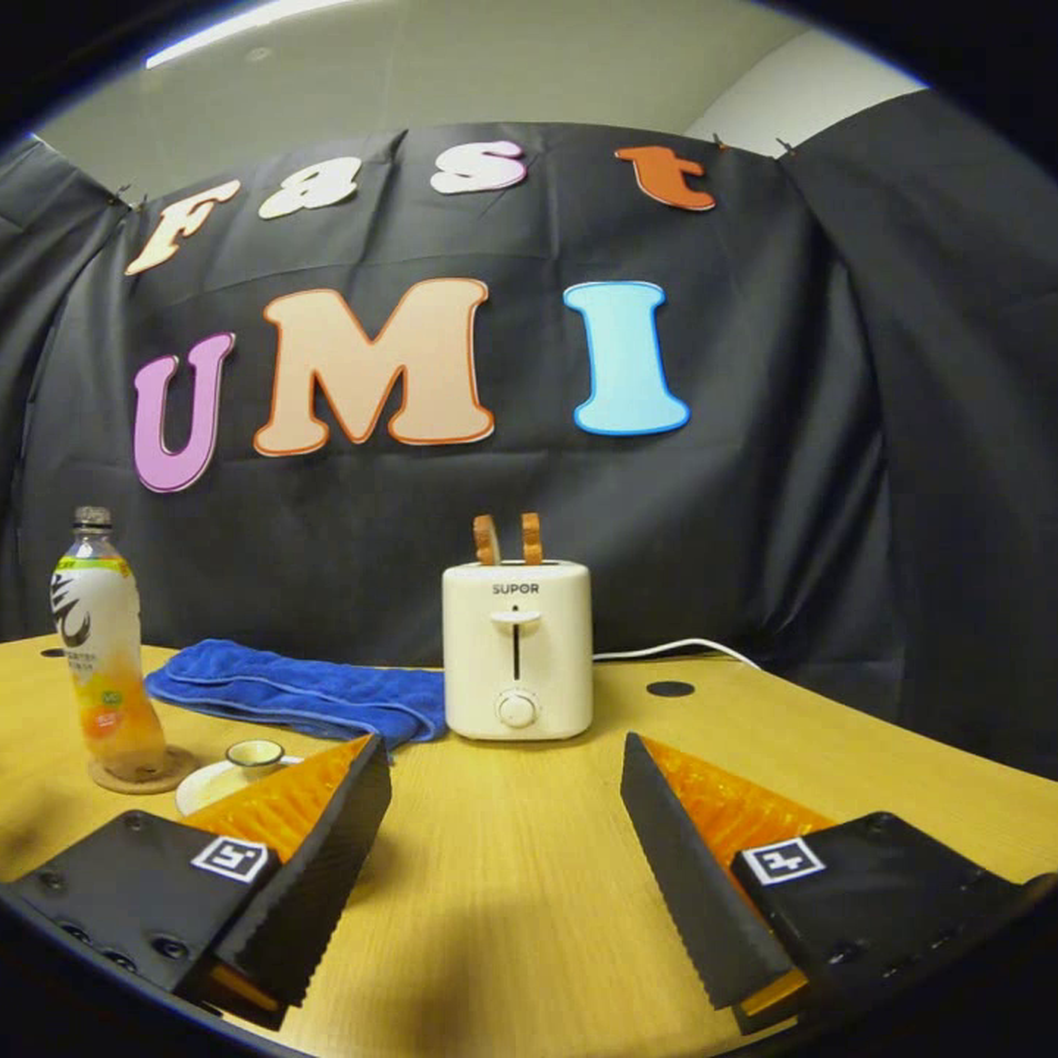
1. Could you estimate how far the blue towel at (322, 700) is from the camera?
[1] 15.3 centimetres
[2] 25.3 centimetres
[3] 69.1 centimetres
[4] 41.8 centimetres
4
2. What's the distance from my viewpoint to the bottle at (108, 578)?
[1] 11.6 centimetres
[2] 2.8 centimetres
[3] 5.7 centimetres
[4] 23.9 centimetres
4
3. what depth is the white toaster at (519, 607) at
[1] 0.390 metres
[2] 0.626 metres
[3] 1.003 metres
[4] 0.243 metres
1
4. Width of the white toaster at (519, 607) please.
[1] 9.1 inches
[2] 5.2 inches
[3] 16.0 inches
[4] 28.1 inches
2
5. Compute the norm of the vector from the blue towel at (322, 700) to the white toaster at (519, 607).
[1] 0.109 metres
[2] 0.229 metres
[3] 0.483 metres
2
